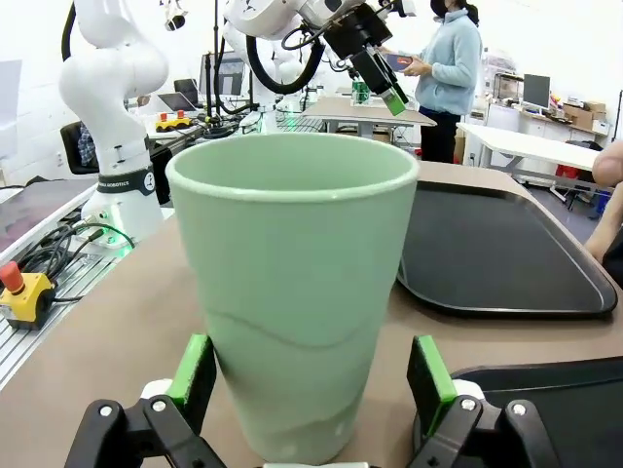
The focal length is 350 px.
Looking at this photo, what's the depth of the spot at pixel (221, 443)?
18.1 centimetres
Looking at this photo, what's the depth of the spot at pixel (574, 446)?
15.4 centimetres
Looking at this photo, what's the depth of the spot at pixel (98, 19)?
48.3 centimetres
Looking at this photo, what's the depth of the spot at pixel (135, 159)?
60.4 centimetres
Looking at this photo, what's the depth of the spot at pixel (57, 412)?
17.7 centimetres
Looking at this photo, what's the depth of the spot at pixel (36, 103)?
201.7 centimetres
